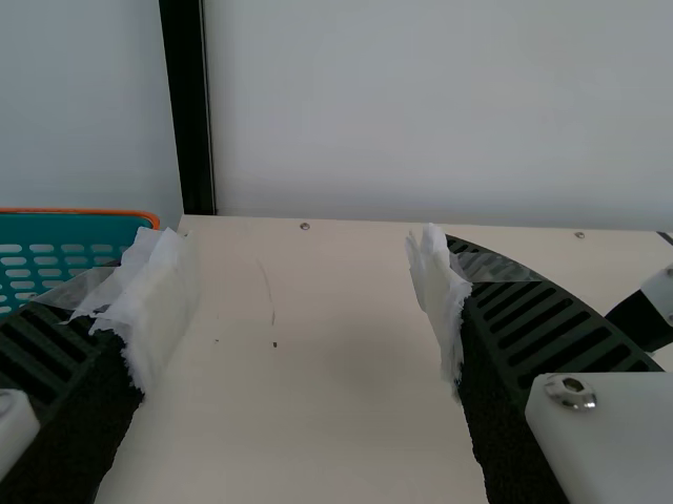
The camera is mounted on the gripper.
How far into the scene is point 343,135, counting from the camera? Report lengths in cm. 57.7 cm
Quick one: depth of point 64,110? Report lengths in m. 0.524 m
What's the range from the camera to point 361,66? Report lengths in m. 0.521 m
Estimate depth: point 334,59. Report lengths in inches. 20.2 in
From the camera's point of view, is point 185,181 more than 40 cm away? yes
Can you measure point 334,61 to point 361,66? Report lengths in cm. 3.4 cm
